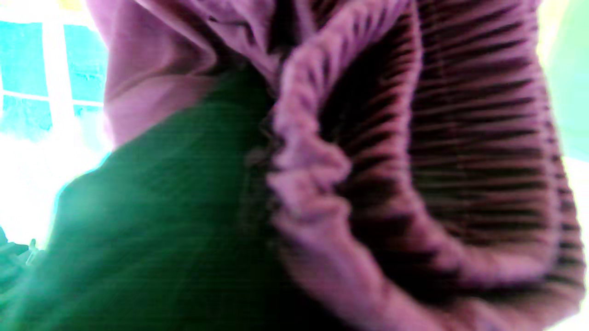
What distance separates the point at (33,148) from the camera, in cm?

82.5 cm, roughly.

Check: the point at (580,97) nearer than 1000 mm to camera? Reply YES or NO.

YES

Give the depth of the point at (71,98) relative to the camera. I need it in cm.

About 76.4 cm.

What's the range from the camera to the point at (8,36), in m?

It's roughly 0.751 m from the lens.

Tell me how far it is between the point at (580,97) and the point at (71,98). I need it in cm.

The distance is about 126.2 cm.

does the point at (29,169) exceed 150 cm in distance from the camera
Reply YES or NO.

NO

